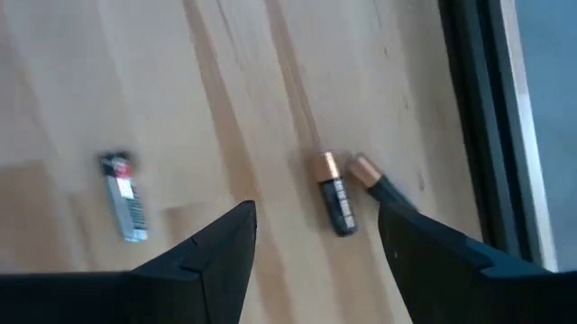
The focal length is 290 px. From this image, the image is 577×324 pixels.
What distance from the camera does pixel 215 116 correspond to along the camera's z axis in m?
0.17

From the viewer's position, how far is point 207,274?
0.197 feet

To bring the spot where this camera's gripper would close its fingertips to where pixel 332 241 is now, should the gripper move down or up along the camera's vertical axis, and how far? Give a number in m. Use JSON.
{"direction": "down", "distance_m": 0.028}

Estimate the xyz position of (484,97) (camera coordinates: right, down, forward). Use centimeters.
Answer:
(10.6, -3.6, 16.0)

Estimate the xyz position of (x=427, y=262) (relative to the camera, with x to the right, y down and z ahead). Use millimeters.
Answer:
(35, 26, 74)

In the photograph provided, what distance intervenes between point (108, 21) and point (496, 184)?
0.766 feet

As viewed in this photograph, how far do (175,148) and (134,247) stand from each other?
0.06m

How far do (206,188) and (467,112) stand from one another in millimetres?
157

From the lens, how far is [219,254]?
0.07 m

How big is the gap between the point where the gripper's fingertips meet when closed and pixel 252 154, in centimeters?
7.1

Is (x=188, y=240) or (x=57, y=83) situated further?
(x=57, y=83)

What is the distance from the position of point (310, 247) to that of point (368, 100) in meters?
0.09

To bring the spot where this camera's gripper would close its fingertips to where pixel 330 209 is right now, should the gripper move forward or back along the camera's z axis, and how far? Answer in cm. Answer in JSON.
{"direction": "forward", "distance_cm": 5.5}

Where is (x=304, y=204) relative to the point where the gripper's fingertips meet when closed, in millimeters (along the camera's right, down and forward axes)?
(-4, 6, 62)

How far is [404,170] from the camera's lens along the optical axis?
17.3 centimetres

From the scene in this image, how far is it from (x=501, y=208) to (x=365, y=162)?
83mm

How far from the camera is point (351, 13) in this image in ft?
0.54

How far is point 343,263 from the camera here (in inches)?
6.92

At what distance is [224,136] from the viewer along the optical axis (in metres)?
0.17

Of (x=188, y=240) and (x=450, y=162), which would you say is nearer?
(x=188, y=240)

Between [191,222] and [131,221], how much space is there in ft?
0.10

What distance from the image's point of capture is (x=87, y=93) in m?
0.16

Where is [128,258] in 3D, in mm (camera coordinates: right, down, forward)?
(-95, 56, 168)

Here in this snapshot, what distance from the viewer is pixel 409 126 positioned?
0.561 feet
